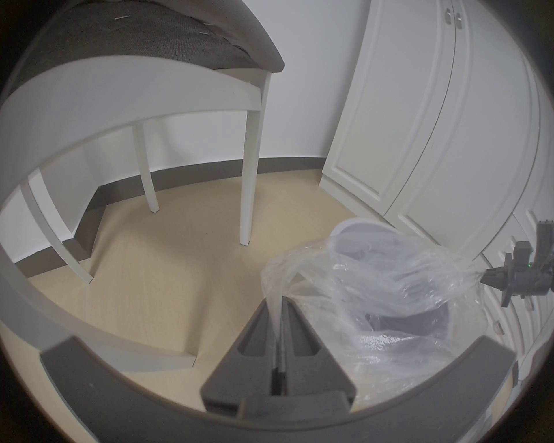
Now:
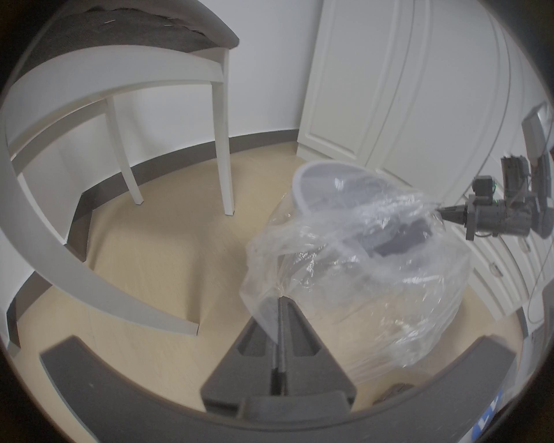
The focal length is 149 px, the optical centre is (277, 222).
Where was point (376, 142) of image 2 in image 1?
[404, 188]
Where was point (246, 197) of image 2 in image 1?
[264, 227]
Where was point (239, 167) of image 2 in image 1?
[260, 192]
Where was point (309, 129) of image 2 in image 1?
[335, 162]
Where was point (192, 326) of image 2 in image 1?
[188, 359]
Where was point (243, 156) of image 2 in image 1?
[265, 179]
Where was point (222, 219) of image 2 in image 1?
[236, 248]
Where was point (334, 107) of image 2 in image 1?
[365, 144]
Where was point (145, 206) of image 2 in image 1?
[160, 215]
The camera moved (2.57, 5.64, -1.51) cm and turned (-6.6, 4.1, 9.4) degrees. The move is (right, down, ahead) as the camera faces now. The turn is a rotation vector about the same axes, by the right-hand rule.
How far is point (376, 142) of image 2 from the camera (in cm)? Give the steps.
In image 1: (404, 188)
Lens distortion: too large to triangulate
Depth ≈ 48.2 cm
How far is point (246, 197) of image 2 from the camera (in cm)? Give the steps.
In image 1: (264, 227)
Lens distortion: small
Without the rotation = (264, 227) rotated by (6.6, -4.1, -9.4) degrees = (253, 213)
Parallax in y = 213 − 197 = 16 px
Pixels from centre = 213 − 222 = -9 px
Depth = (focal length × move down − pixels from centre × move ahead) / parallax = (149 × 5.64 − (-9) × (-1.51)) / 16 = (840.36 − 13.59) / 16 = 826.77 / 16 = 51.7 cm
